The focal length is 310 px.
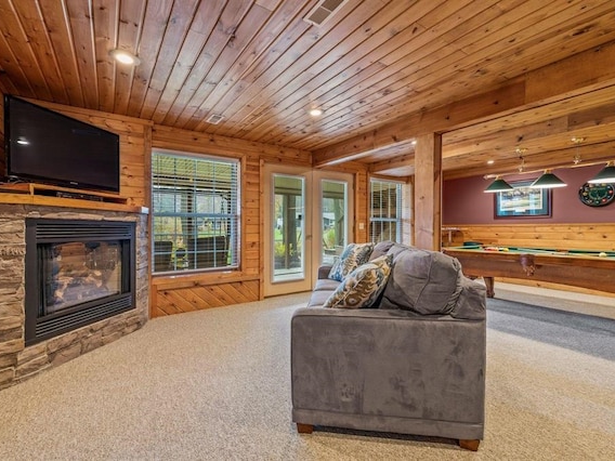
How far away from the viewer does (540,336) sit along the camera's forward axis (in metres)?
3.12

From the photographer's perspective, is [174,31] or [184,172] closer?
[174,31]

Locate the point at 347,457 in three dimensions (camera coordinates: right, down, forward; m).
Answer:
(0.19, 1.10, 1.50)

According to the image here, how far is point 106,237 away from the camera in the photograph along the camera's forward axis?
2.99 meters

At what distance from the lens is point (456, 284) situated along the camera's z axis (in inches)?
62.7

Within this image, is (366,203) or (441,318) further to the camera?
(366,203)

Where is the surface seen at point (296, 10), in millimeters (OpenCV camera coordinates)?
(-67, -1268, 1776)

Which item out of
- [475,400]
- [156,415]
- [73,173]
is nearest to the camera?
[475,400]

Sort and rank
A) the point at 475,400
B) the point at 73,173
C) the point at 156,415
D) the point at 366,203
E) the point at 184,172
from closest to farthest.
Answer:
the point at 475,400, the point at 156,415, the point at 73,173, the point at 184,172, the point at 366,203

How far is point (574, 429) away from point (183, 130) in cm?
451

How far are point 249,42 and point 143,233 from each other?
95.9 inches

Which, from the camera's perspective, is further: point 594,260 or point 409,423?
point 594,260

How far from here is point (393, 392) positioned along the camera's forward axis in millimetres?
1581

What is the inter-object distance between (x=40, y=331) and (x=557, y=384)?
12.5 ft

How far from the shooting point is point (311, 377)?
163 centimetres

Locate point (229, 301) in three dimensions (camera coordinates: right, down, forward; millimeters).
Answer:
(-1110, 1000, 4331)

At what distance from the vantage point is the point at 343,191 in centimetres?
563

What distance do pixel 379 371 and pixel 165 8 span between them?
2335 millimetres

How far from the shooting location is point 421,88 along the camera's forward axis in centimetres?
278

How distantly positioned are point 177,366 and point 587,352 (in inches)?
138

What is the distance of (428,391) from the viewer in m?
1.56

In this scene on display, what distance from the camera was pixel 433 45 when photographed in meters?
2.12

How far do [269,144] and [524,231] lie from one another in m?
5.04
